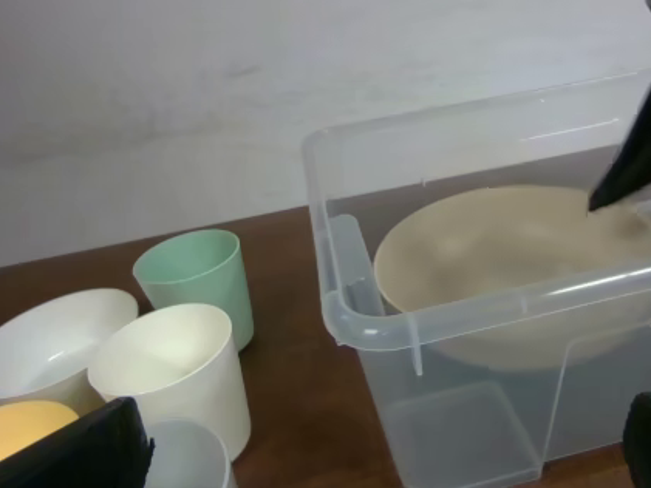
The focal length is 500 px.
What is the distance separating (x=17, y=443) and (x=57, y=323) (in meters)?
0.14

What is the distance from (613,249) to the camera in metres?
0.35

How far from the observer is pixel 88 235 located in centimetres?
65.7

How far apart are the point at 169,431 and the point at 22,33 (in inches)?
19.43

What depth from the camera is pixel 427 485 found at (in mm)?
254

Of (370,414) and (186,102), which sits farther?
(186,102)

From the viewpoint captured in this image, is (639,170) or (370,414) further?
(370,414)

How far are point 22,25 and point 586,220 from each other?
57.8 cm

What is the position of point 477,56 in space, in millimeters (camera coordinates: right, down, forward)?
(179, -222, 573)

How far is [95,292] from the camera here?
45.2 cm

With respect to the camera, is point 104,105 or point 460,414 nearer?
point 460,414

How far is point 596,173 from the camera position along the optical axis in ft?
1.44

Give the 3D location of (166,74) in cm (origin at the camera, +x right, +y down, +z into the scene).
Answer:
(-17.1, -18.5, 57.4)

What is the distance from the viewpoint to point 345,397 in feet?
1.13

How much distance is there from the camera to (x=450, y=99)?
59.5 cm

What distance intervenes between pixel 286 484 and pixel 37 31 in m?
0.52

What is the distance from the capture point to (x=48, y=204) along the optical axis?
636 mm
